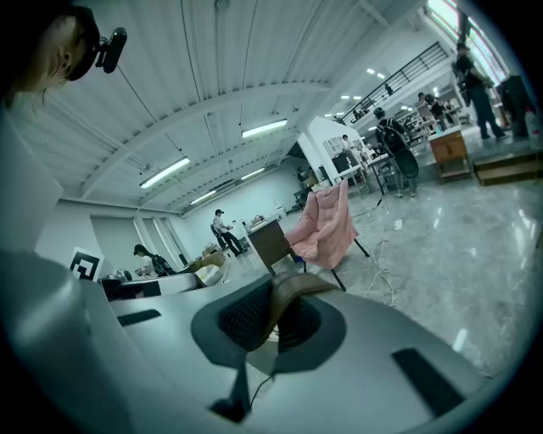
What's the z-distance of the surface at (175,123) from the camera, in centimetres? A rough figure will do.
Roughly 133 centimetres from the viewpoint.

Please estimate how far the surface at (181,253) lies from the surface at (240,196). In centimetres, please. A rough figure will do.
Straight line: 327 centimetres.

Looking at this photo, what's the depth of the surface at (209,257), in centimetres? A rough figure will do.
The depth is 364 centimetres.

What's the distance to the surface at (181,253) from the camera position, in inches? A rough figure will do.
169 inches or so.

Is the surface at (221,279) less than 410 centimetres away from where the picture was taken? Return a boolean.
True

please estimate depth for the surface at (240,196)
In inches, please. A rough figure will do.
188 inches, roughly.

